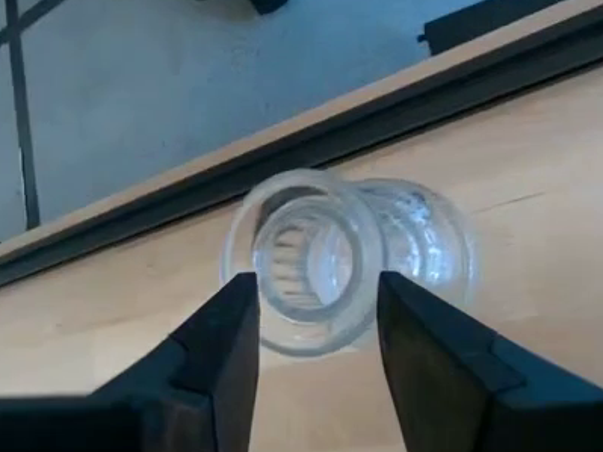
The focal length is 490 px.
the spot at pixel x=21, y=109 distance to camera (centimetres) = 177.4
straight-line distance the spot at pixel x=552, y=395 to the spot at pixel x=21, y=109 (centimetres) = 207.4
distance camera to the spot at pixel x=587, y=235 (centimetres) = 22.6
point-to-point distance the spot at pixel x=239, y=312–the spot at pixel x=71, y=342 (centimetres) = 33.1
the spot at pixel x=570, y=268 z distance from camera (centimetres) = 22.8
